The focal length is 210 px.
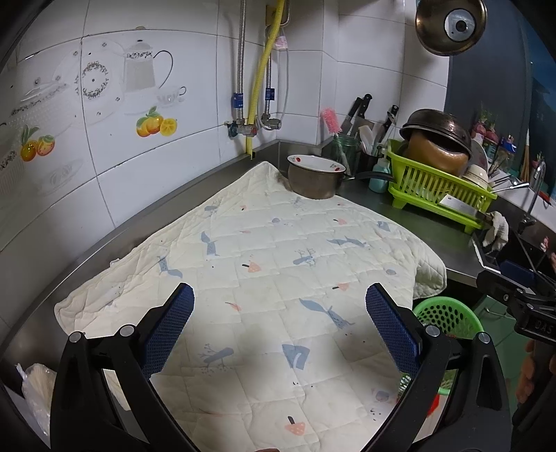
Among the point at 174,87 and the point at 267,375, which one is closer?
the point at 267,375

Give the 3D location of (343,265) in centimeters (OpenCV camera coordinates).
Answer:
(13.1, 8.4, 42.3)

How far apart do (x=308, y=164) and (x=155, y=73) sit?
0.552 m

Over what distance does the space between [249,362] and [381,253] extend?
1.186 feet

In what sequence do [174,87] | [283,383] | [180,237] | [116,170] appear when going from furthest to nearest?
[180,237] > [174,87] > [116,170] > [283,383]

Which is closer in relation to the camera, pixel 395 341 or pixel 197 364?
pixel 395 341

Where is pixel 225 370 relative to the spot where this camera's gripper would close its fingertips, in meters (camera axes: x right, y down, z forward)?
(-0.077, 0.171, 0.116)

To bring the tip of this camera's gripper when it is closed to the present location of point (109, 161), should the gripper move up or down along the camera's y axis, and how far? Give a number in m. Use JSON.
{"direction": "up", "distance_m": 0.143}

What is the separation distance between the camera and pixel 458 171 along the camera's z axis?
0.474 metres

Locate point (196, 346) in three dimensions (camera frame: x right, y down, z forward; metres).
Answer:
(-0.127, 0.184, 0.271)

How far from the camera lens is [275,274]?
403mm

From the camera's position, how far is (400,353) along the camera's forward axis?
2.65 inches

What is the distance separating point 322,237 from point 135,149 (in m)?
0.440

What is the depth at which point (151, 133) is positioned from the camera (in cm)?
32.8

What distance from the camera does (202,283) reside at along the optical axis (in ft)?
1.221

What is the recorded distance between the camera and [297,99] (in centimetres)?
66.0

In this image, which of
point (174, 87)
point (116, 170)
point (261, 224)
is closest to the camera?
point (116, 170)

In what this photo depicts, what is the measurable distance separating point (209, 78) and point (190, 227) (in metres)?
0.359

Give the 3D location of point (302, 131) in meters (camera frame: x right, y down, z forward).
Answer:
(0.083, -0.342, 0.731)

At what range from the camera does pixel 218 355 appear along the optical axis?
264 mm

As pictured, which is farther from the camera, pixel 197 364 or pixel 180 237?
pixel 180 237

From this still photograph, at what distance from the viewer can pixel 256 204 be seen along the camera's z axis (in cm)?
59.9

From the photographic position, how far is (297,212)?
57.7cm

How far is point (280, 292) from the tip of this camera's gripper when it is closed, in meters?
0.252

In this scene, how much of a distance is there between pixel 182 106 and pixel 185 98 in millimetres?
19

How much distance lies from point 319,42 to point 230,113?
401 mm

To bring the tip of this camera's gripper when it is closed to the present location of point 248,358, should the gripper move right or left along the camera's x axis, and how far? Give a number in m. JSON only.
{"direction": "left", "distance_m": 0.045}
